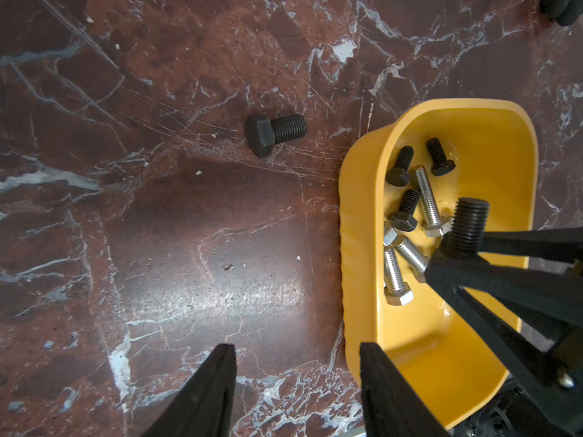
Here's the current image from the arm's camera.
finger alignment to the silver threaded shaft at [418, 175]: 11.0 cm to the right; 2.0 cm up
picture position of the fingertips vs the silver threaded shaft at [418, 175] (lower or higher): lower
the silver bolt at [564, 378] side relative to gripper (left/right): right
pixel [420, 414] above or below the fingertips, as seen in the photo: below
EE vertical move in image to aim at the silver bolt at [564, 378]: down
